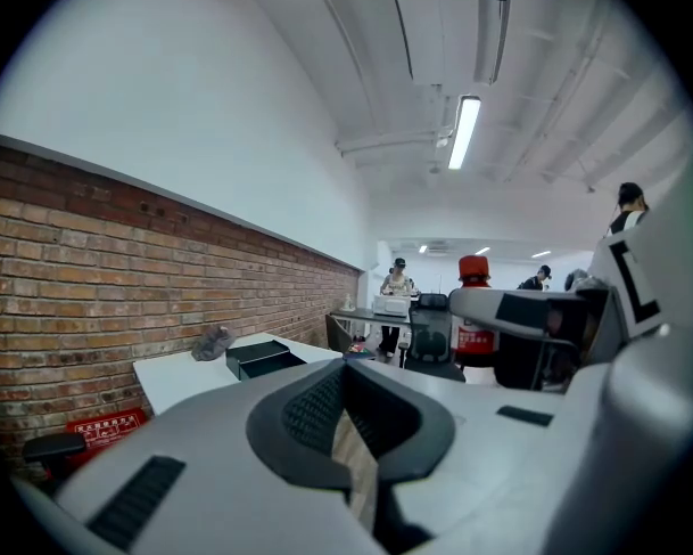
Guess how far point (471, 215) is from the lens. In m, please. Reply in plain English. It's 2.77 metres away.
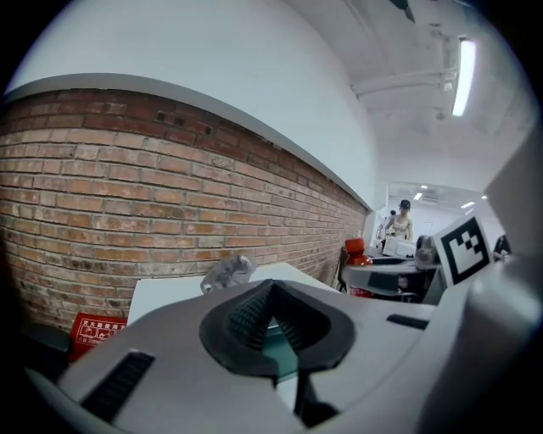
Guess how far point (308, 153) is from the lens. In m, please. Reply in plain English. It's 0.64 metres away.
